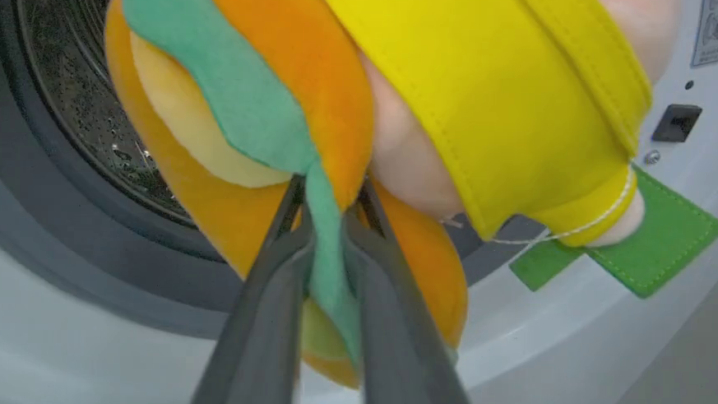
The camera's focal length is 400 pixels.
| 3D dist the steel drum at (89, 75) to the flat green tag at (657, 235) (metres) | 0.295 |
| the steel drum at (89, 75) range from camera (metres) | 0.233 |
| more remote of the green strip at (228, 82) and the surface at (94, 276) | surface at (94, 276) |
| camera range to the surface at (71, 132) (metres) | 0.244 |
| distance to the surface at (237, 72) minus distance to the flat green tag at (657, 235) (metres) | -0.043 |
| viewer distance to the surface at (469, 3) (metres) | 0.088 |
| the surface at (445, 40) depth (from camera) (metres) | 0.089 |
